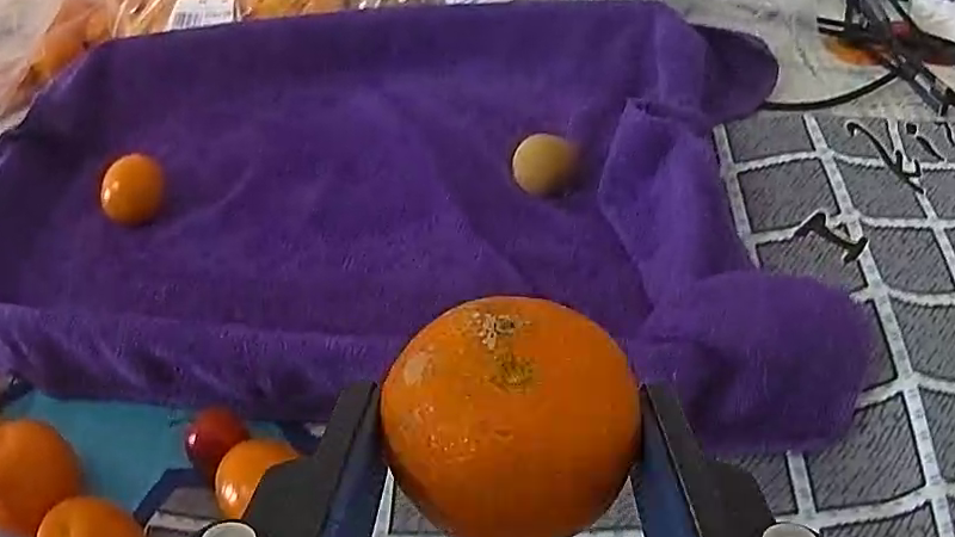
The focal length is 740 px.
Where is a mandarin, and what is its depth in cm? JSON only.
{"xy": [513, 436], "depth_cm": 9.8}
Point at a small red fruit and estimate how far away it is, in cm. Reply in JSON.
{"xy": [215, 436], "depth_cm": 21.4}
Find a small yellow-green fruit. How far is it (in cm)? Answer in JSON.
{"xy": [543, 164], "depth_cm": 28.8}
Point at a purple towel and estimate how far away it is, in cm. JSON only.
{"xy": [352, 191], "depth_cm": 31.1}
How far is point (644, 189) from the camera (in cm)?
27.2
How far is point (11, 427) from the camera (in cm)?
20.5
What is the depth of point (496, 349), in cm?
10.5
